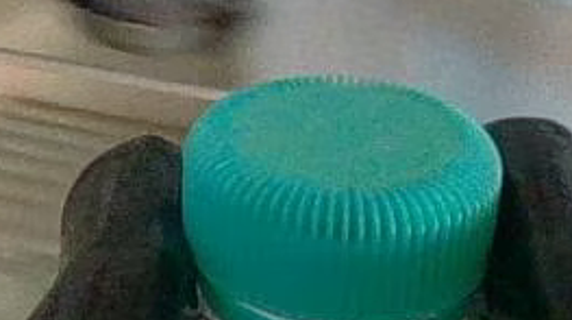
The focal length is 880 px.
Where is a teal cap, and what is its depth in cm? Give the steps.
Location: (338, 212)
Opposite edges: (183, 207), (490, 241)
Span in pixels = √((490 − 183)² + (241 − 207)²) = 309 px
Physical span ≈ 2.7 cm
Distance from the camera = focal length × physical span ÷ span in pixels = 880 × 2.7 ÷ 309 = 7.7 cm
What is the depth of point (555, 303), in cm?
6.7
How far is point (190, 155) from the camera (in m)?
0.082
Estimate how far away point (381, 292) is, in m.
0.074
